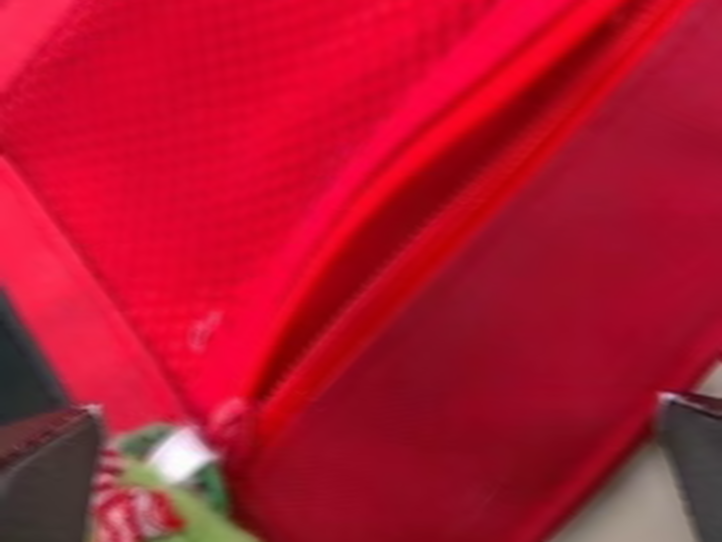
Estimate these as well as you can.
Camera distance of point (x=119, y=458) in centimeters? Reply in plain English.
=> The depth is 10 cm.
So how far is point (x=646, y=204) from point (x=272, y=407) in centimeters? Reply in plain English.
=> That's roughly 5 cm.
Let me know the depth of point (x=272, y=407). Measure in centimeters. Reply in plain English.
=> Around 10 cm.
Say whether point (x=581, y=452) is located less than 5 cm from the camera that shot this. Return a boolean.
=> False
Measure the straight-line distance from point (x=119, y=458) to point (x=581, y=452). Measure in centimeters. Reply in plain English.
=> 6 cm
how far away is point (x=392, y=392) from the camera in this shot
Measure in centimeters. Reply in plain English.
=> About 10 cm.
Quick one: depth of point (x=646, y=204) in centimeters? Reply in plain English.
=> 11 cm, roughly.
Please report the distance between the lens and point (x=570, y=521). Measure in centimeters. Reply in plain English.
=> Somewhere near 10 cm.
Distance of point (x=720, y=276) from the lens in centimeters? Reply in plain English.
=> I'd estimate 10 cm.
